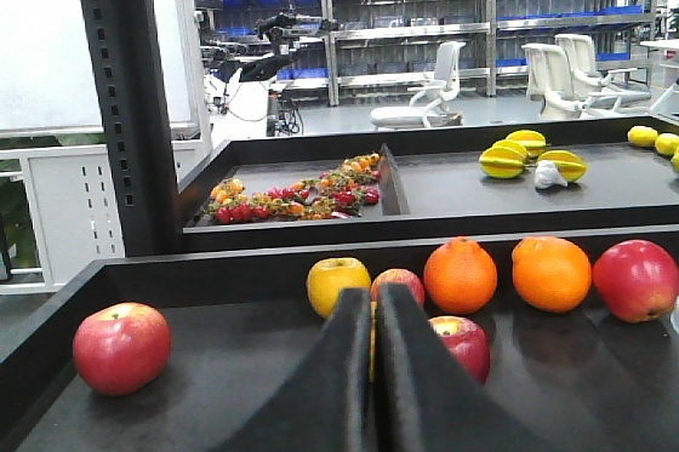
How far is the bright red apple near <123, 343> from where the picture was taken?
58.6 cm.

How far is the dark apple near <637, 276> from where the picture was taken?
68.3 cm.

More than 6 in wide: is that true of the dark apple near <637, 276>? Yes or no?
No.

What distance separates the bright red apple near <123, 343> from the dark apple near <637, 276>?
55.0 cm.

